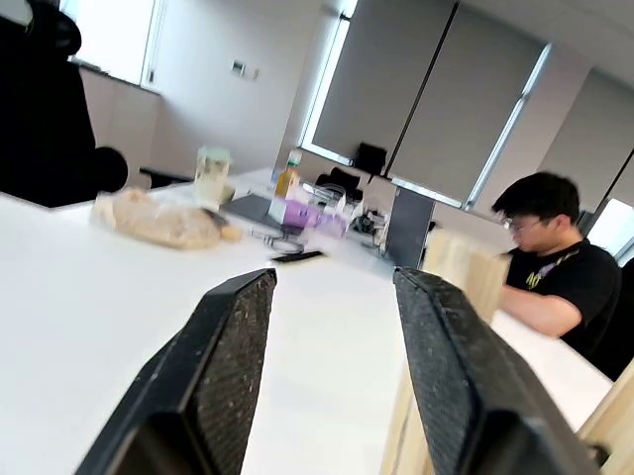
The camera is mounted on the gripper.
What's the depth of pixel (304, 222) in this frame? Reply in plain English.

From the lens, pixel (304, 222) is about 88.2 cm away.

Tell me which of the seated person near (550, 262) and pixel (154, 228) is more distant from the lens. Reply in plain English.

Of the seated person near (550, 262) and pixel (154, 228), the more remote from the camera is the seated person near (550, 262).

camera distance: pixel (210, 305) less than pixel (600, 290)? True or false?

True.

what is distance between the seated person near (550, 262) and pixel (25, 27)
Reply in plain English.

Going straight from the seated person near (550, 262) to pixel (25, 27) covers 175.6 cm.

Identify whichever of pixel (239, 363) and pixel (57, 431) lies farther from the camera. Reply in plain English.

Of pixel (239, 363) and pixel (57, 431), the camera is farther from pixel (57, 431).

Tell me the distance from the viewpoint to pixel (25, 27). Reply in plain English.

The range from the camera to pixel (25, 27) is 84.0 cm.

